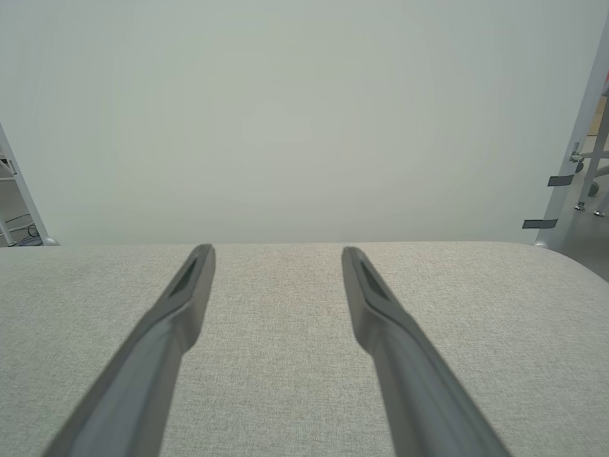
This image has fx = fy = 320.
Need the farther of the spot at pixel [63, 355] and the spot at pixel [233, 254] from the camera.
That's the spot at pixel [233, 254].
Is the camera closer to the spot at pixel [527, 428] than to the spot at pixel [287, 321]? Answer yes or no.
yes
what is distance of the spot at pixel [266, 364] to the camera
Use meters.
It's about 0.279 m away.
The spot at pixel [512, 41] is how far from the camera in meters?
I'd say 0.544 m.
